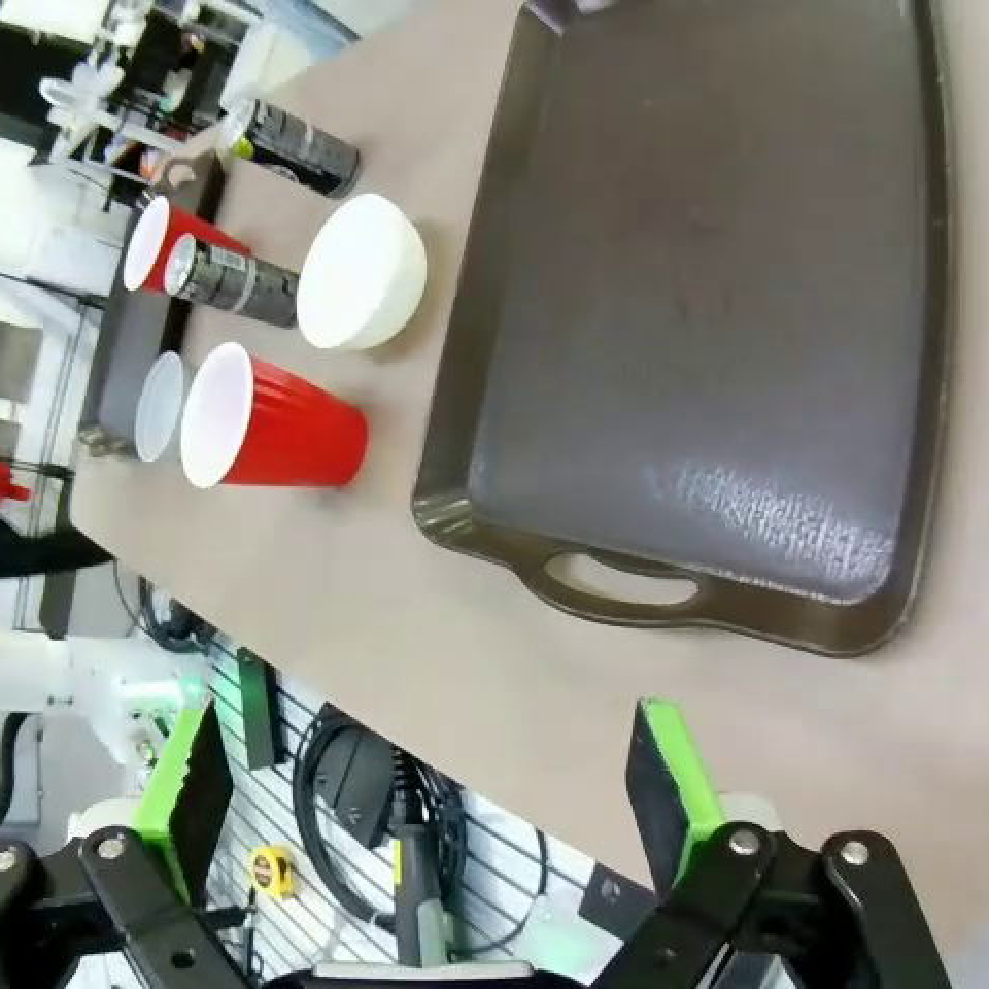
Input: Pushing it toward the image centre, which direction does the can near (266, 134) go: left or right?
Output: Right.
Input: If something struck the cup near (256, 423) on its left as seen in the photo, would the cup near (256, 423) move toward the middle or the edge of the frame?
Output: The middle.
Input: To centre the tray near (691, 386) in a zoomed-in view, which direction should the view window pan, left or right?
Output: Right.
